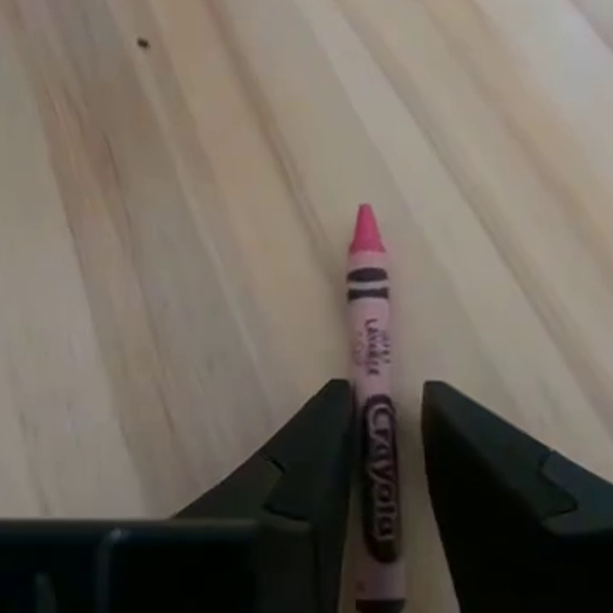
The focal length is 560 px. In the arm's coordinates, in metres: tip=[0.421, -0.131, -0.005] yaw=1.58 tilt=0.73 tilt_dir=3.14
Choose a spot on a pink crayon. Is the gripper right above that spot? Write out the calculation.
Pink crayon: at (370, 365)
Spot straight below the gripper: (395, 401)
Gap right in the image ≈ -0.005 m
Gap up in the image ≈ 0.006 m
Image right, in the arm's axes = (cos(yaw), sin(yaw)) = (cos(1.58), sin(1.58)) = (-0.009, 1.000)
Image up, in the arm's axes = (-sin(yaw), cos(yaw)) = (-1.000, -0.009)
Move = gap right × image right + gap up × image up = -0.005 × (-0.009, 1.000) + 0.006 × (-1.000, -0.009) = (-0.006, -0.005) m
New position = tip + move = (0.421, -0.131) + (-0.006, -0.005) = (0.415, -0.136) m
Distance to move = √((-0.006)² + (-0.005)²) = 0.008 m
Lined up (within 0.02 m)? 0.008 < 0.02, so yes
